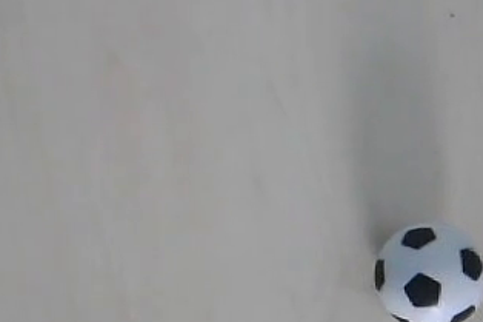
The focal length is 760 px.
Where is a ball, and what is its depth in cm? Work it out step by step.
Pixel: (431, 276)
Opposite edges: (381, 296), (480, 258)
Apparent span = sqrt((480 - 381)^2 + (296 - 258)^2) = 106 px
True span ≈ 3.3 cm
Distance from the camera = focal length * true span / apparent span = 760 * 3.3 / 106 = 23.7 cm
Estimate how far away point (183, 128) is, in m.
0.26
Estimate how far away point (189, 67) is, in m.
0.26
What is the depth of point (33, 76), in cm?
25.0
